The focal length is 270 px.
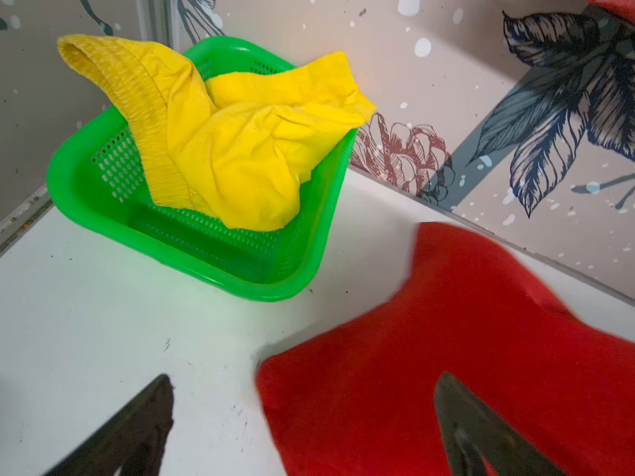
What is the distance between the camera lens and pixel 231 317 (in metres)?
0.312

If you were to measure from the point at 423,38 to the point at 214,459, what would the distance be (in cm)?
54.9

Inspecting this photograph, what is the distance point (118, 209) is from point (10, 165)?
0.133m

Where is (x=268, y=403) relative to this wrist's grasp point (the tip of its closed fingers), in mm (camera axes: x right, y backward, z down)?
(-46, -188, 114)

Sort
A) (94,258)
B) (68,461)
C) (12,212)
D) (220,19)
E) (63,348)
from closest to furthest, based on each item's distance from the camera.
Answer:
(68,461) < (63,348) < (94,258) < (12,212) < (220,19)

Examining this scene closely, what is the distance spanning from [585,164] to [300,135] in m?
0.504

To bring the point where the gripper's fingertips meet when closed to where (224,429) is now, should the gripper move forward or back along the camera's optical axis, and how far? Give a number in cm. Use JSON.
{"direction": "forward", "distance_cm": 16.6}

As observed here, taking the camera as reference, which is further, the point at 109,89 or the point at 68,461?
the point at 109,89

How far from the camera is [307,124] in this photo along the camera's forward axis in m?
0.361

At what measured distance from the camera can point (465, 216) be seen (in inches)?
24.12

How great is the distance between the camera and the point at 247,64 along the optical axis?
1.433 ft

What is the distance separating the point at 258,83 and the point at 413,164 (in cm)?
32.9

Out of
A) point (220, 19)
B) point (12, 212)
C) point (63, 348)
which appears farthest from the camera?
point (220, 19)

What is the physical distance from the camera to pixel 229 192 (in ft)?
1.016

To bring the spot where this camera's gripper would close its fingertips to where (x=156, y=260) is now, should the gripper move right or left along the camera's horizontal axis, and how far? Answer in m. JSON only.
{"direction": "left", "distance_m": 0.133}

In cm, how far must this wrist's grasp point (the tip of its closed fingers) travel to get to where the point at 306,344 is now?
24.5

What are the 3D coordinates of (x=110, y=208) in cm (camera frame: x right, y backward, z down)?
(-23.6, -29.1, -3.2)

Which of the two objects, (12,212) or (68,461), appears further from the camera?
(12,212)

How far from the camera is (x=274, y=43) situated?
430 millimetres

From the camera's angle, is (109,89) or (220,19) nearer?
(109,89)

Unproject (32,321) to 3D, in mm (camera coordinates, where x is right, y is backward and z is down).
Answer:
(-273, -242, 75)

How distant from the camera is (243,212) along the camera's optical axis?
1.045 ft

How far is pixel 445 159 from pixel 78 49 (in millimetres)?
555

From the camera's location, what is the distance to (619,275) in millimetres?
652

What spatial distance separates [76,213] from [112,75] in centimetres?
13.5

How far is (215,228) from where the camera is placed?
0.352 metres

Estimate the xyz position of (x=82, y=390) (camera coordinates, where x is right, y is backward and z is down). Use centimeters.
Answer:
(-21.4, -23.4, 13.0)
